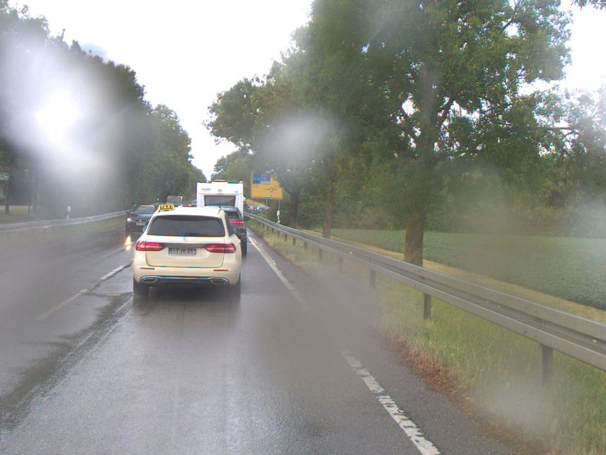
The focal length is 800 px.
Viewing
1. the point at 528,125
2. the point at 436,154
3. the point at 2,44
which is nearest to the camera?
the point at 528,125

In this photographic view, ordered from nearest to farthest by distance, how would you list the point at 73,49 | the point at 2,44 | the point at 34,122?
the point at 2,44 → the point at 34,122 → the point at 73,49

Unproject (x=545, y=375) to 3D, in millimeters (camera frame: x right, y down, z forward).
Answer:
(2015, 1177, 6924)

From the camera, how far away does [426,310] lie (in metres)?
11.6

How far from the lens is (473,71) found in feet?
63.5

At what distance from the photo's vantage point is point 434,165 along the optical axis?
69.6 feet

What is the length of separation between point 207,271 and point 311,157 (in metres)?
29.2

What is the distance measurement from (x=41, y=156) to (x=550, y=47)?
3646 cm

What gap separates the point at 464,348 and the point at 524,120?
12375 mm

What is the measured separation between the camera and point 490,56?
19457mm

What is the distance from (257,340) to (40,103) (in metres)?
36.3

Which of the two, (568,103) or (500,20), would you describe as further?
(500,20)

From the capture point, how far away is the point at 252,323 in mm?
10669

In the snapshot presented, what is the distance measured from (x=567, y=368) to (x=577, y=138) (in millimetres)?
14976

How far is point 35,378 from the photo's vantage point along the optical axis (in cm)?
695

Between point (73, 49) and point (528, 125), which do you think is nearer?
point (528, 125)

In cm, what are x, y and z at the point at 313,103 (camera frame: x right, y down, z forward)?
(28, -323, 2195)

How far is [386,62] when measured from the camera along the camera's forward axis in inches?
780

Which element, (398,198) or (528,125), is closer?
(528,125)

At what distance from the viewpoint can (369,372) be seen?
7.61 meters

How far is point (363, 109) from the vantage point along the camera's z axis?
78.7ft

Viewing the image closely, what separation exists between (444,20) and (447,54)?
3.98 feet

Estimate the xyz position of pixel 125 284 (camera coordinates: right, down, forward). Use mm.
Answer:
(-3358, 1038, 15064)
